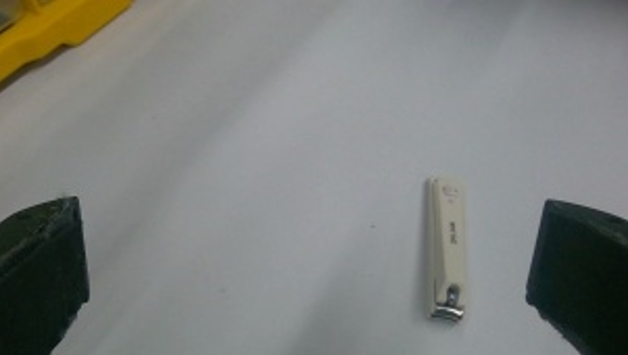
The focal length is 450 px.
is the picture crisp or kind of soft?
it's kind of soft and a bit grainy.
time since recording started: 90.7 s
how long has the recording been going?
it's been going for 90.7 seconds.
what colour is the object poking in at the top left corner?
it's yellow.
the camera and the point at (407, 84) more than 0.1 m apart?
yes
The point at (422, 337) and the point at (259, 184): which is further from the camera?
the point at (259, 184)
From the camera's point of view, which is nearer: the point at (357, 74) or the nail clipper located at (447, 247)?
the nail clipper located at (447, 247)
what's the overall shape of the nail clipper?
long, narrow and roughly rectangular
